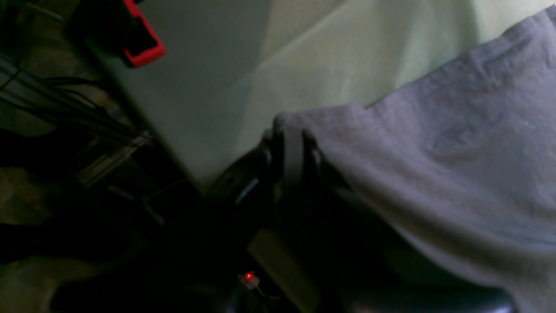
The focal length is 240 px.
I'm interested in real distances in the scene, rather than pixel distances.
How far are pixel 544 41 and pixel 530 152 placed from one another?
0.133 metres

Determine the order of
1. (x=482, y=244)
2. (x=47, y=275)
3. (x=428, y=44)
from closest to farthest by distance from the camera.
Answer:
(x=482, y=244) < (x=428, y=44) < (x=47, y=275)

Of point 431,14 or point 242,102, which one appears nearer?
point 242,102

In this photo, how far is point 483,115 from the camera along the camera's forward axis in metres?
0.216

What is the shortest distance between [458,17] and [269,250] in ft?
0.947

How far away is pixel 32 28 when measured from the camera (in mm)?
969

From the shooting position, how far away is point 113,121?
70.2 centimetres

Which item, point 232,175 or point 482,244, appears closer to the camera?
point 232,175

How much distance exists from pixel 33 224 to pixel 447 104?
3.897ft

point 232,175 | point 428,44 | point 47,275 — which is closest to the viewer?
point 232,175

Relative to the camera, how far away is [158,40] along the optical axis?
0.186m

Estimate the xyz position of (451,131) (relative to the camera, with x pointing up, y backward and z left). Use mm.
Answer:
(25, -210, -151)

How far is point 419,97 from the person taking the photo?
0.213 m

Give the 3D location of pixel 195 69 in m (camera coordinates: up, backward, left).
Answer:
(0.073, -0.193, 0.071)

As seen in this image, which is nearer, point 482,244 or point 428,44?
point 482,244

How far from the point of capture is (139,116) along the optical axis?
0.182 meters

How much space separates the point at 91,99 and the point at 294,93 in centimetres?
104.2

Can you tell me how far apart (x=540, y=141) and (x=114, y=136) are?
3.050ft

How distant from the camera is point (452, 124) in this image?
211mm

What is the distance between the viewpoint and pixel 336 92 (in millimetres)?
205

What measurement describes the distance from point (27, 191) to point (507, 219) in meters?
1.246

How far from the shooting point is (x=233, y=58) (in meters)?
0.198

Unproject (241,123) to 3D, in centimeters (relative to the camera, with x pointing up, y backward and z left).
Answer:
(2.9, -18.9, 3.3)
